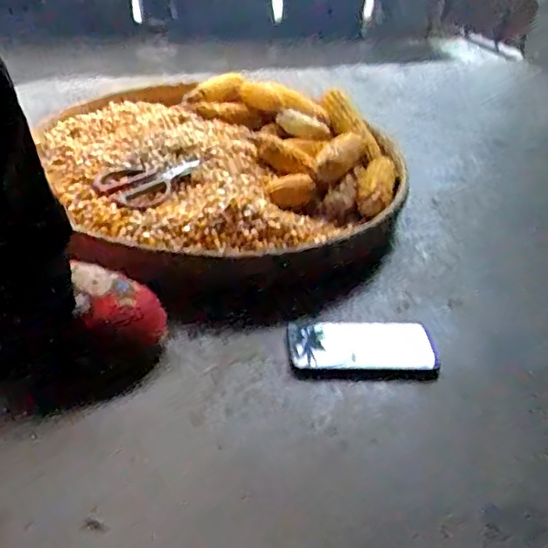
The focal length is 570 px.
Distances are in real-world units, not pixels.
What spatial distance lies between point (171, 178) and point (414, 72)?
972 mm

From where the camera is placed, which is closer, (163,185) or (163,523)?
(163,523)

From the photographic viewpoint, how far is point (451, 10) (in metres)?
2.314

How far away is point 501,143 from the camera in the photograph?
1058mm

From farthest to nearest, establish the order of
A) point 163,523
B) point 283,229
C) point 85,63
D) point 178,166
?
point 85,63 > point 178,166 > point 283,229 > point 163,523

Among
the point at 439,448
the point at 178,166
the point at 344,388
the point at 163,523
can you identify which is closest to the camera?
the point at 163,523

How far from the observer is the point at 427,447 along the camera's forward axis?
0.545 m

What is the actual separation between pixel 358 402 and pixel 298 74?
1.075 metres

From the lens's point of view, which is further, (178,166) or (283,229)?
(178,166)

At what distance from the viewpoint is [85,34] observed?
2431 millimetres

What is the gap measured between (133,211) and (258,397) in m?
0.303

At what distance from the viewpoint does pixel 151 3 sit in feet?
8.224

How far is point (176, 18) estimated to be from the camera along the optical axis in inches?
99.91

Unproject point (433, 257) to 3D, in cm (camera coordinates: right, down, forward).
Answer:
(22.8, -2.3, 81.9)

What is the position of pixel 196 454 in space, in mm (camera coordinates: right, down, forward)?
(-72, 167, 530)

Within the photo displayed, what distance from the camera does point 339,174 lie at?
2.847 ft

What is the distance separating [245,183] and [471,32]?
1698 mm

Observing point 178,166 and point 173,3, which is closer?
point 178,166

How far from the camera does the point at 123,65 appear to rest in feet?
8.084

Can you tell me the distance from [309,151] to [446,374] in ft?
1.332

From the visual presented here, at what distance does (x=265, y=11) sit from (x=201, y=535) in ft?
8.096

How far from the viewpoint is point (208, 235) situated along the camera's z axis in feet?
2.354

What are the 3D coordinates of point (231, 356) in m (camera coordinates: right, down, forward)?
(-0.047, 0.091, 0.628)
